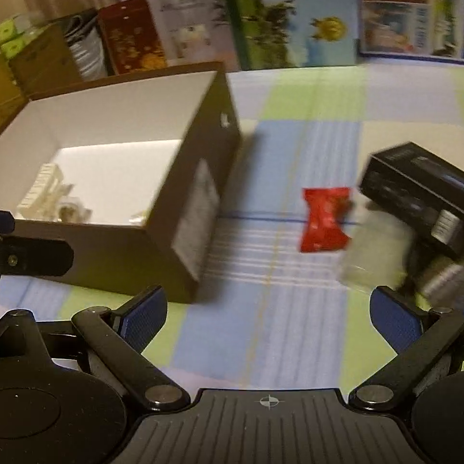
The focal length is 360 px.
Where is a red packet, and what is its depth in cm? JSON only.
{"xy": [324, 235], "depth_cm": 33.9}
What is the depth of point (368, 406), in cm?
5.4
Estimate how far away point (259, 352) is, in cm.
28.7
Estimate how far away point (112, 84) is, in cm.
43.6
